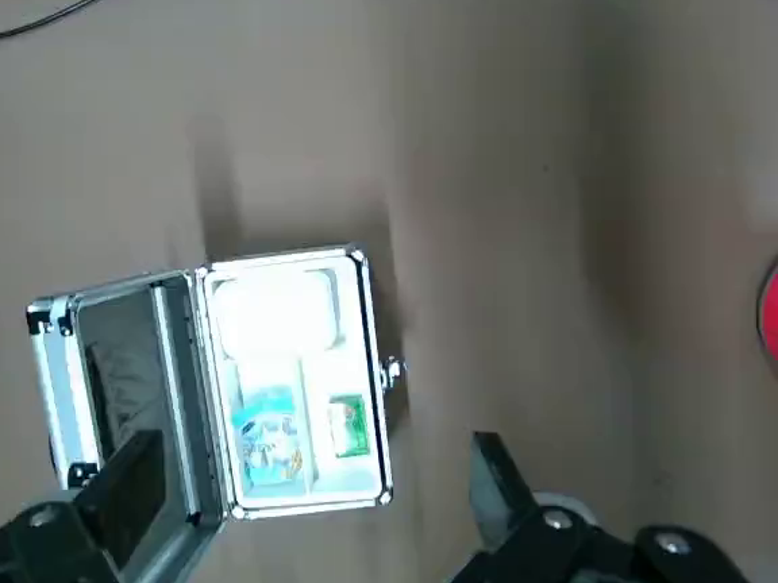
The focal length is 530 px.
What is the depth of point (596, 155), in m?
0.588
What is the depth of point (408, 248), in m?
0.601
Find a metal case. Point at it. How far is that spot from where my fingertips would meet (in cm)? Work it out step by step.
Where the fingertips would meet: at (320, 440), depth ≈ 15.6 cm
Metal case: at (137, 354), depth ≈ 43.9 cm
Forward = object depth - fingertip depth = 43.9 - 15.6 = 28.3 cm
Right of the fingertips ≈ -16.9 cm
Down from the fingertips ≈ 2.0 cm
Distance = √(forward² + right² + down²) = √(28.3² + (-16.9)² + 2.0²) = 33.0 cm
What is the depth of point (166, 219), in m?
0.603
